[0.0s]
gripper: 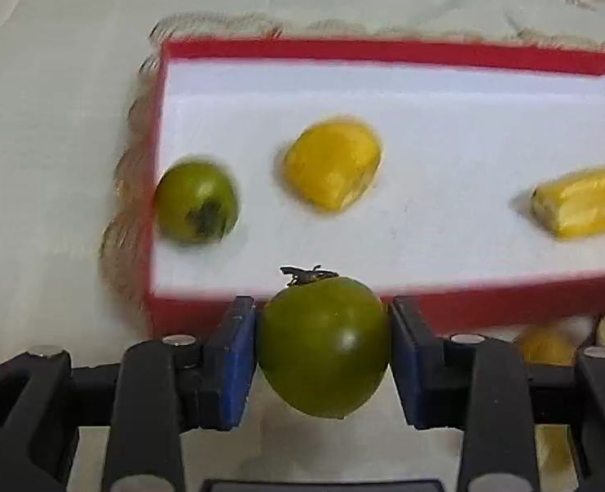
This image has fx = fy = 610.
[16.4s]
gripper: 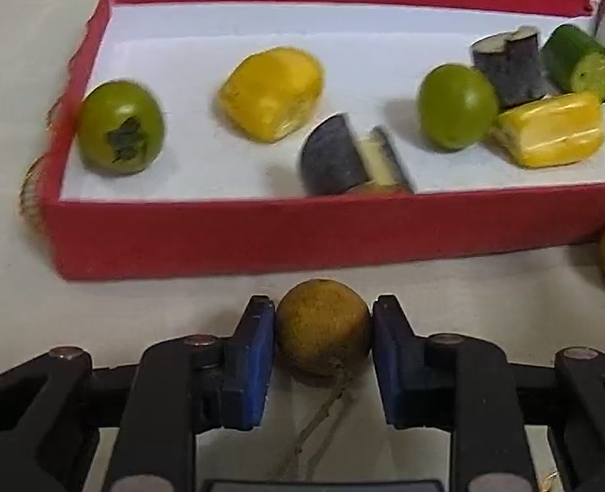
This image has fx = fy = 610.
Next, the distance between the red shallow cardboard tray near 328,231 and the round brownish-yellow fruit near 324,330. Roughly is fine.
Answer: 45 millimetres
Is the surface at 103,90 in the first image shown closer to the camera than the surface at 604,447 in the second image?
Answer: no
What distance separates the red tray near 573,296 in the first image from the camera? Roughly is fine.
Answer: 218 millimetres
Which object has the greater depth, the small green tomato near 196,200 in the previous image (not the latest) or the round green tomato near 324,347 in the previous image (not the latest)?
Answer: the small green tomato
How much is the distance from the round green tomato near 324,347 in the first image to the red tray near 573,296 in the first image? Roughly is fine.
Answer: 130 millimetres
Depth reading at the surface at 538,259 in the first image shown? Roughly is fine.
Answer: 264 millimetres
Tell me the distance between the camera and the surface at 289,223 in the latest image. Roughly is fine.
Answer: 178 millimetres
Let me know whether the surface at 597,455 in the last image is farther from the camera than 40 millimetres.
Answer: yes
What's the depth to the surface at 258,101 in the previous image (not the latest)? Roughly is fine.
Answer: 336 millimetres
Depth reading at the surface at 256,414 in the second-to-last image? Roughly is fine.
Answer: 196 millimetres
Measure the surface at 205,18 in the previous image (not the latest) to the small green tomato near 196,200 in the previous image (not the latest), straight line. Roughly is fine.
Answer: 248 millimetres
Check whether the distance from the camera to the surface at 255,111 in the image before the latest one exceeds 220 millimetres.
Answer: yes
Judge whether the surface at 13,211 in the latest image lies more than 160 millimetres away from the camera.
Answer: yes
